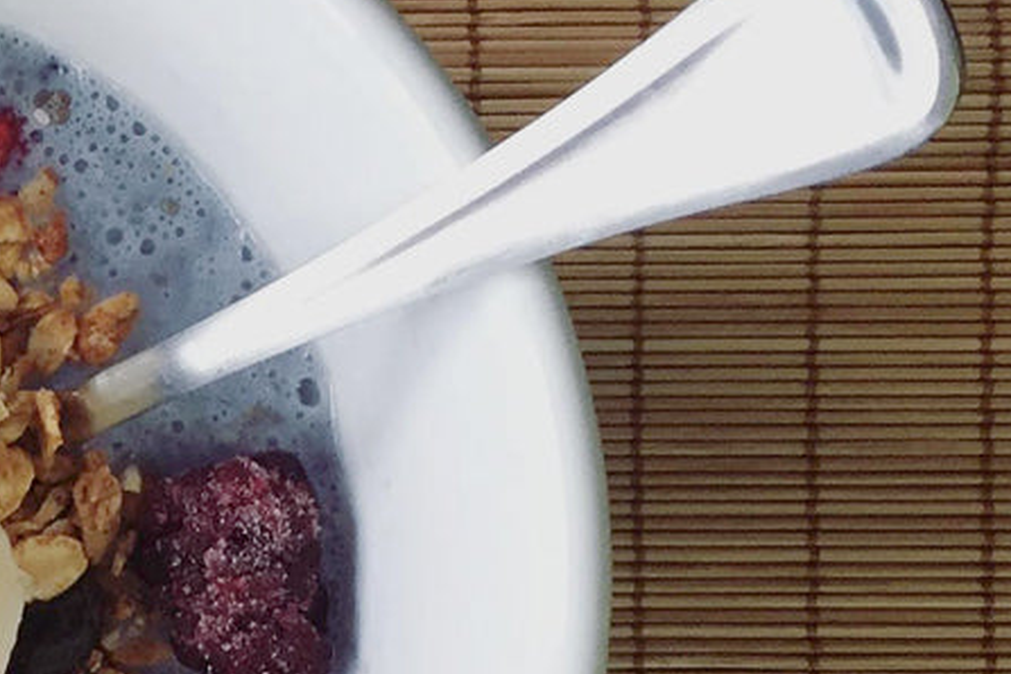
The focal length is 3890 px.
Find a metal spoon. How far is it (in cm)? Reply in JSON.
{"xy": [629, 150], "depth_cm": 33.2}
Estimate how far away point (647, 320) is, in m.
0.41
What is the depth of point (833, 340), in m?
0.41
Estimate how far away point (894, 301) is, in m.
0.41
